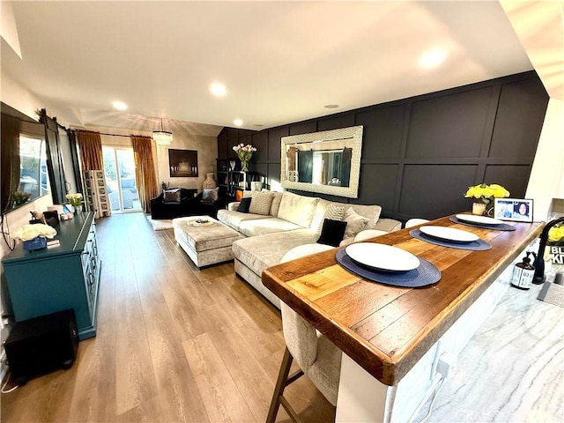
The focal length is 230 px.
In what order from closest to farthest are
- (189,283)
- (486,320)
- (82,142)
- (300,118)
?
(486,320), (189,283), (300,118), (82,142)

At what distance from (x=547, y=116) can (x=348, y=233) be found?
176 centimetres

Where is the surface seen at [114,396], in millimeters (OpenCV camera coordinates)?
(-1040, 1144, 1401)

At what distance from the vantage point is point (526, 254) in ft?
4.34

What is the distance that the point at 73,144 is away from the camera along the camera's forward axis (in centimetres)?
481

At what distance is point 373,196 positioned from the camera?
311cm

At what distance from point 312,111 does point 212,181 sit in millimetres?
4676

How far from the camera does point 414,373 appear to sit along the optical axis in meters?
0.62

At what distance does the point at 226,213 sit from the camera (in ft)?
14.5

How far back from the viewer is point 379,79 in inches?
83.4

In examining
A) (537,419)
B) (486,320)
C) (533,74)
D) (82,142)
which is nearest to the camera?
(537,419)

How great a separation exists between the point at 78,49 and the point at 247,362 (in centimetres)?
260

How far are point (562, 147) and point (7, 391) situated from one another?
12.9 ft

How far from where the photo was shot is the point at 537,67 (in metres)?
1.21

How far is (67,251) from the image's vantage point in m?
1.68

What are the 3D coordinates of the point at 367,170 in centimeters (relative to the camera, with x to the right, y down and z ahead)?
(118, -57, 314)

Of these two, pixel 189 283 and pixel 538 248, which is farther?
pixel 189 283

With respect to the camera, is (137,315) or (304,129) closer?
(137,315)

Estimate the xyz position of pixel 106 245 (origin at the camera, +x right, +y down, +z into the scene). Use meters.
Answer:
(-3.05, 0.59, 3.93)

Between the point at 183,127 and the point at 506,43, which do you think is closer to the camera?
the point at 506,43

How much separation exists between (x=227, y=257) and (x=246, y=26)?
2.66 meters

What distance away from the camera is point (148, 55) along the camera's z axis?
174cm

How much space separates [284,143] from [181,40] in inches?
119
